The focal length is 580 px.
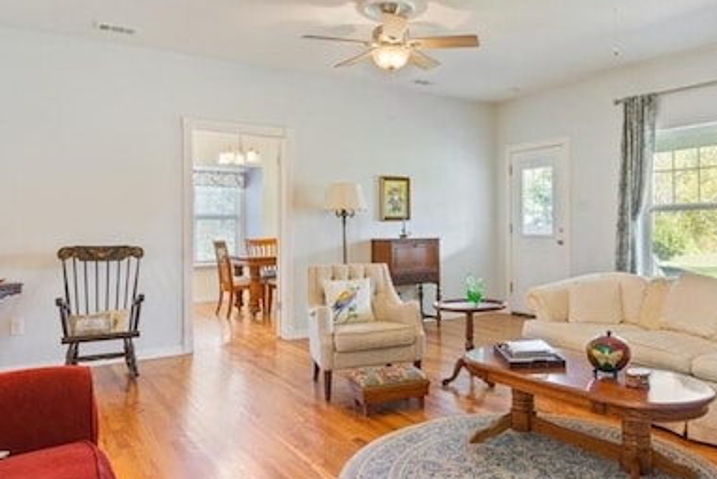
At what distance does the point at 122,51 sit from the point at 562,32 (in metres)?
3.75

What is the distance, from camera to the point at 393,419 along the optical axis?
349cm

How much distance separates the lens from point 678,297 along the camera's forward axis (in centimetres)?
362

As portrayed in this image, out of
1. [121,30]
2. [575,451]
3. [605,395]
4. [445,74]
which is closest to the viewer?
[605,395]

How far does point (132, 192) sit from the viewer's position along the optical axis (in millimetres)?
5370

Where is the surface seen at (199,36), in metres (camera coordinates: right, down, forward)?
(-1.27, -1.67, 4.95)

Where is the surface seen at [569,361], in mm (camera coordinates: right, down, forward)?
(1126, 649, 2938)

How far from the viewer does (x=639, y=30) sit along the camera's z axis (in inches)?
173

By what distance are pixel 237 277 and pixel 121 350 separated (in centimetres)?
274

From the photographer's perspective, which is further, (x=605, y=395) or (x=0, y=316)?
(x=0, y=316)

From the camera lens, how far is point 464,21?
4.35m

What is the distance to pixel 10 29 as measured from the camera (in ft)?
16.2

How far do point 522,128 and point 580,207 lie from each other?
1.39m

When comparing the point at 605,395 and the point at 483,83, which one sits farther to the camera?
the point at 483,83

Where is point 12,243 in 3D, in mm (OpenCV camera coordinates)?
(-2674, 23, 5001)

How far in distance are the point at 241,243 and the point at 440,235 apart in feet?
12.9

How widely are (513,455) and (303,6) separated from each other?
3.26m

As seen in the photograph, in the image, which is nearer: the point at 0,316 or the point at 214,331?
the point at 0,316

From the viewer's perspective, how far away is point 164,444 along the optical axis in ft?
10.9

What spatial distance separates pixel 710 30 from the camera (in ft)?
14.2

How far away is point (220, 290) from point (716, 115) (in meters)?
6.71

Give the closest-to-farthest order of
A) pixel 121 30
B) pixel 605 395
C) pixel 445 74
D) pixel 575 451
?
1. pixel 605 395
2. pixel 575 451
3. pixel 121 30
4. pixel 445 74

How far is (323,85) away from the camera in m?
6.17
